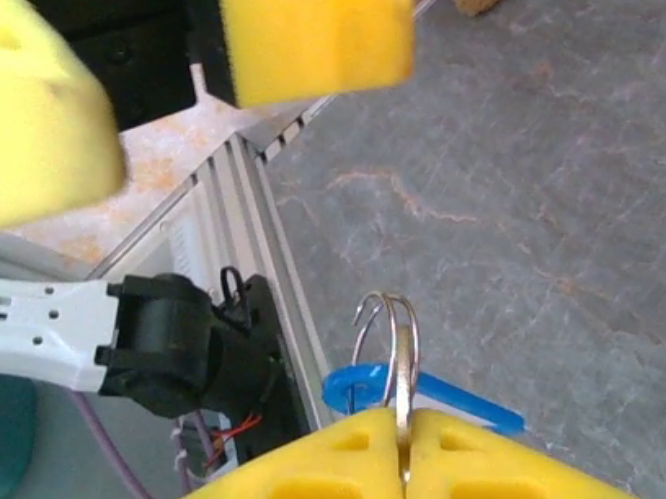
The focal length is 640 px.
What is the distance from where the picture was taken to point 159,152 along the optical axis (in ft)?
2.454

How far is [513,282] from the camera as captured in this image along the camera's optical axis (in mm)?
424

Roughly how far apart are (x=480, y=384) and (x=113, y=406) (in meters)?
0.438

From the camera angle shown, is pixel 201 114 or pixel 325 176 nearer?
pixel 325 176

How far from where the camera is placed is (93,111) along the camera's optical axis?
2.82 inches

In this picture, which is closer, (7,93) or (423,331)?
(7,93)

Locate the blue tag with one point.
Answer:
[428, 398]

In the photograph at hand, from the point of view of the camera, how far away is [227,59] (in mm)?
146

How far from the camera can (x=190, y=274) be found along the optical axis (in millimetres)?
697

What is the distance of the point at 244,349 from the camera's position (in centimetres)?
51.1

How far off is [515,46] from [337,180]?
7.89 inches

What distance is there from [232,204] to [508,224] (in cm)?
34.0

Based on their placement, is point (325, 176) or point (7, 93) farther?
point (325, 176)

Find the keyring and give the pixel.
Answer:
(389, 335)

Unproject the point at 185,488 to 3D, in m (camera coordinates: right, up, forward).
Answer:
(-0.122, -0.199, 0.567)

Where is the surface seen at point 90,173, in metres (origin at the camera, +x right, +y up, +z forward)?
(-0.027, 0.009, 0.075)

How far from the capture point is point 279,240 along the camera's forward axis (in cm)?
61.7

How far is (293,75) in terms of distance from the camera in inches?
5.00

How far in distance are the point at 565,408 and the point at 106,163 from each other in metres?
0.352
